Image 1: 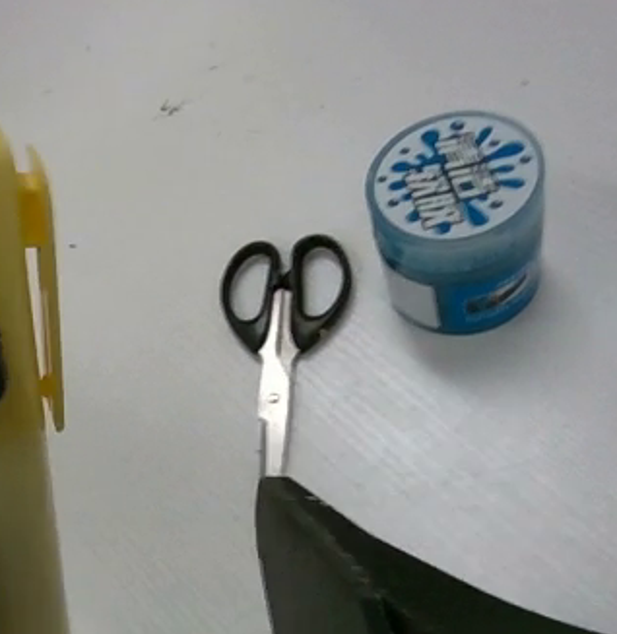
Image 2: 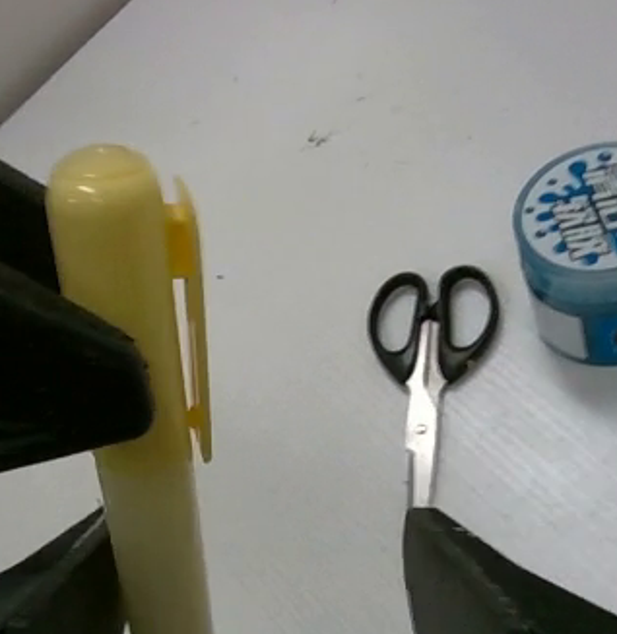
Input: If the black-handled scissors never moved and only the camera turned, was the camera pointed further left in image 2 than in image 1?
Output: yes
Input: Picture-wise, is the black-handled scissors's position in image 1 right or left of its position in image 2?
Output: left
